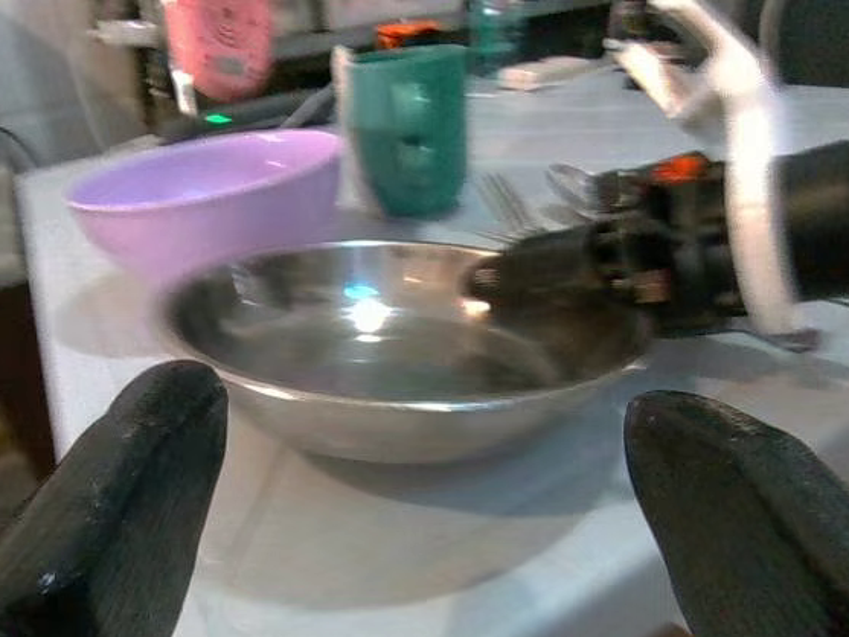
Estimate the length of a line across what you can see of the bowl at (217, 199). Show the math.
True size: about 12.5 cm
Edge pixels: (90, 239), (339, 162)
Apparent size = sqrt((339 - 90)^2 + (239 - 162)^2) = 261 px
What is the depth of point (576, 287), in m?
0.220
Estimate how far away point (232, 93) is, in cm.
72.1
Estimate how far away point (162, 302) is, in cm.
22.3
